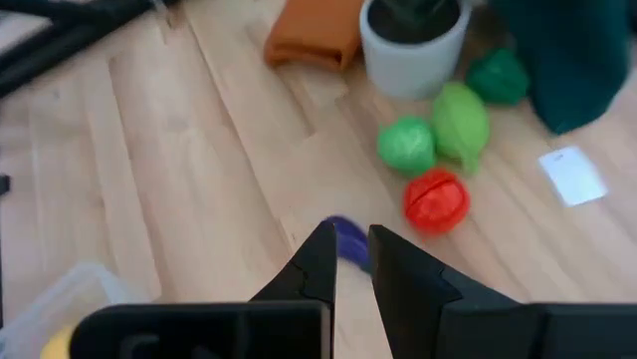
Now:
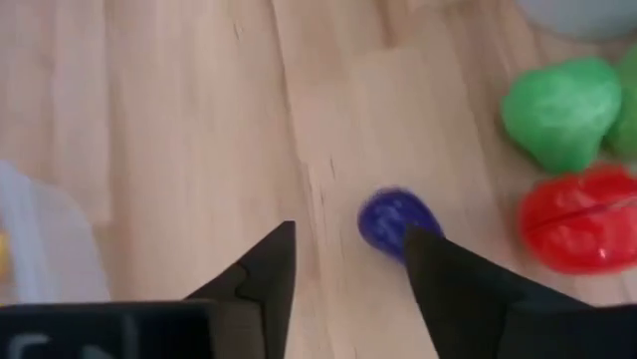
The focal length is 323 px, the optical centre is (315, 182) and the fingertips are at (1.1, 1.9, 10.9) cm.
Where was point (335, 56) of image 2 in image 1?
[280, 148]
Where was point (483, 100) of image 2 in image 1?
[371, 148]
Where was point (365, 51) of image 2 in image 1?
[296, 139]
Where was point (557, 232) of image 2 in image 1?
[420, 209]
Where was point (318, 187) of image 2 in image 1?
[289, 231]
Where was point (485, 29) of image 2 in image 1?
[362, 107]
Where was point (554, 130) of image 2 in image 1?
[401, 156]
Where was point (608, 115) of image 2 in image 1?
[425, 141]
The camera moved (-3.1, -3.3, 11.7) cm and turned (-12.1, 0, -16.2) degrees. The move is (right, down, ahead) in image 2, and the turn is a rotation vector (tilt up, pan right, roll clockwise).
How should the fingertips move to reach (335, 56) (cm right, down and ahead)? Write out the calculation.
In image 1: (280, 148)
Lens distortion: small
Corrected for the turn = (280, 148) rotated by (12.1, 0, 16.2) degrees = (300, 68)
Shift in x = 300 - 335 = -35 px
Pixels from centre = 300 - 315 = -15 px
Depth = (focal length * move right - pixels from centre * move ahead) / shift = (323 * (-3.1) - (-15) * 11.7) / (-35) = (-1001.3 - (-175.5)) / (-35) = -825.8 / (-35) = 23.6 cm
Right of the camera = (x - centre x) * depth / focal length = (335 - 315) * 23.6 / 323 = 1.5 cm
Down from the camera = (y - centre y) * depth / focal length = (56 - 182) * 23.6 / 323 = -9.2 cm
Offset = (right, down, depth) - fingertips = (1.5, -9.2, 23.6) - (1.1, 1.9, 10.9) = (0.4, -11.1, 12.7) cm
Between the fingers? no
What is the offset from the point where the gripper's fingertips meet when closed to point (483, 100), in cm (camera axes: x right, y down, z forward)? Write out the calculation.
In image 1: (371, 148)
Lens distortion: small
Corrected for the turn = (371, 148) rotated by (12.1, 0, 16.2) degrees = (391, 95)
Shift in x = 391 - 483 = -92 px
Pixels from centre = 391 - 315 = 76 px
Depth = (focal length * move right - pixels from centre * move ahead) / shift = (323 * (-3.1) - 76 * 11.7) / (-92) = (-1001.3 - 889.2) / (-92) = -1890.5 / (-92) = 20.5 cm
Right of the camera: about 10.8 cm
Down from the camera: about -5.3 cm
Offset = (right, down, depth) - fingertips = (10.8, -5.3, 20.5) - (1.1, 1.9, 10.9) = (9.7, -7.2, 9.6) cm
Between the fingers? no
